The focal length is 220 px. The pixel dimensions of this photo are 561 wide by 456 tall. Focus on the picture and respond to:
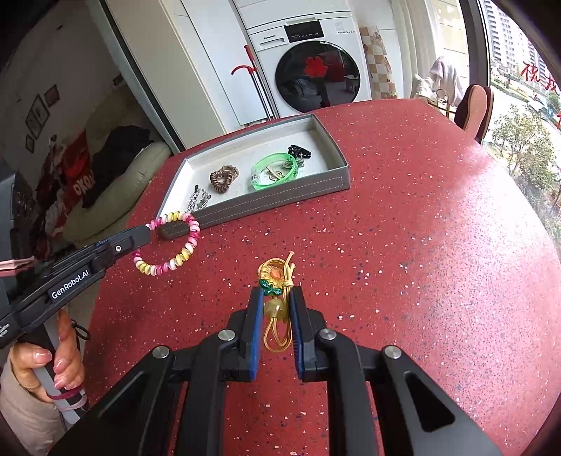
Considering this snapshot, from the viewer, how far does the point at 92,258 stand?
0.352ft

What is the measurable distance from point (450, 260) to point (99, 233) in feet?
4.998

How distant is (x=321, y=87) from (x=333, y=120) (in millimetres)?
882

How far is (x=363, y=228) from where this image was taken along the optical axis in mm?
224

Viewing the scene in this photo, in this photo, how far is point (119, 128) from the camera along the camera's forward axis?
3.404 ft

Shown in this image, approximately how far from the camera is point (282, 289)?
0.407ft

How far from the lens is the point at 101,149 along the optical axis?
97.9 centimetres

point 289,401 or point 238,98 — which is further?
point 238,98

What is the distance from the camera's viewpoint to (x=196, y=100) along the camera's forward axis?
846 millimetres

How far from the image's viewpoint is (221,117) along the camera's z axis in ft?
3.177

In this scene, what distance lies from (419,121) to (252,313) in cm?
47.3

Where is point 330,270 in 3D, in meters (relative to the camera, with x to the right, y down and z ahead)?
(0.055, 0.030, 0.207)

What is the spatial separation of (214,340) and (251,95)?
1383mm

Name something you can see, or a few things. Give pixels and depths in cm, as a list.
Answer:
- orange flower (275, 277): 13.2 cm
- red speckled table (403, 228): 20.6 cm

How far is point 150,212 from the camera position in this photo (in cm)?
40.9

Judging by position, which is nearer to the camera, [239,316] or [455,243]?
[239,316]

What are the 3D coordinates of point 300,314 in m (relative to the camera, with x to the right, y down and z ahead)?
(0.011, 0.032, 0.088)

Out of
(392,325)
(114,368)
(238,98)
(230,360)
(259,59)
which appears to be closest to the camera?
(230,360)
